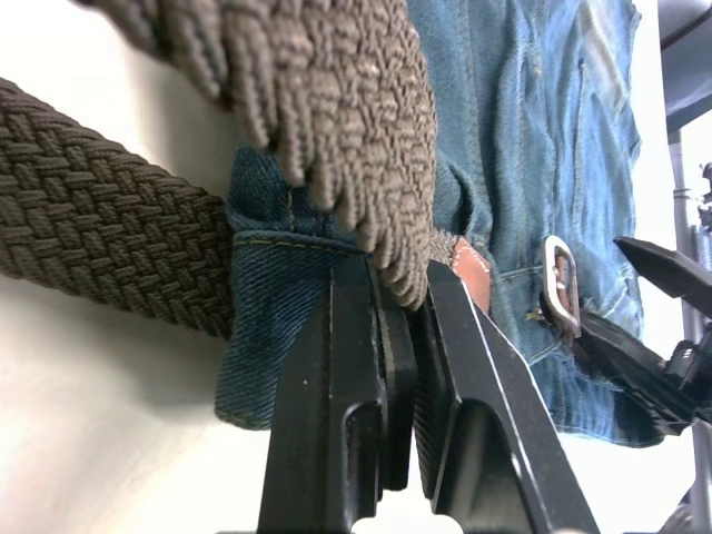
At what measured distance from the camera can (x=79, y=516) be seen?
0.083 meters

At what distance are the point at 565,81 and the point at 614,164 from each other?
0.108 metres

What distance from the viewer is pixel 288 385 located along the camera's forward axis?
0.201 ft

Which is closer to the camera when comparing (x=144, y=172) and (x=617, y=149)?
(x=144, y=172)

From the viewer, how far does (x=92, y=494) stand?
0.085m

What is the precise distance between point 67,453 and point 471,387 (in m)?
0.077

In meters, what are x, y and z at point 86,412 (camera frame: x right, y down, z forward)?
(-0.053, 0.029, 0.085)

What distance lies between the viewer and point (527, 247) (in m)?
0.210

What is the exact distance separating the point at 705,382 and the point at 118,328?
0.860ft

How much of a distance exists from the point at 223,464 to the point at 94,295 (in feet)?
0.162

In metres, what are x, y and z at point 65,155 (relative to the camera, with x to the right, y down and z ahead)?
(-0.053, -0.020, 0.080)

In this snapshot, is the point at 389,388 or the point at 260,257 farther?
the point at 260,257

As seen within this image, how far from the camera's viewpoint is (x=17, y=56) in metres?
0.079

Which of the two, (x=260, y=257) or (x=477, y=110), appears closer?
(x=260, y=257)

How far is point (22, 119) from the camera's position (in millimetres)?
76

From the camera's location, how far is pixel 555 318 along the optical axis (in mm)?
205

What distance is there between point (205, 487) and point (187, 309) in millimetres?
42

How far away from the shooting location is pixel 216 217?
98 mm

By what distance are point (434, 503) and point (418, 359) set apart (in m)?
0.022

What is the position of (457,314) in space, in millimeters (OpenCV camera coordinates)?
(16, 8, 69)

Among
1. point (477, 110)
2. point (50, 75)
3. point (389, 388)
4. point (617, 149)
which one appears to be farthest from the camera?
point (617, 149)

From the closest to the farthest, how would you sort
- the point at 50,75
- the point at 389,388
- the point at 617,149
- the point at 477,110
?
the point at 389,388 < the point at 50,75 < the point at 477,110 < the point at 617,149

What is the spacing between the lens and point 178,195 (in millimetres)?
92
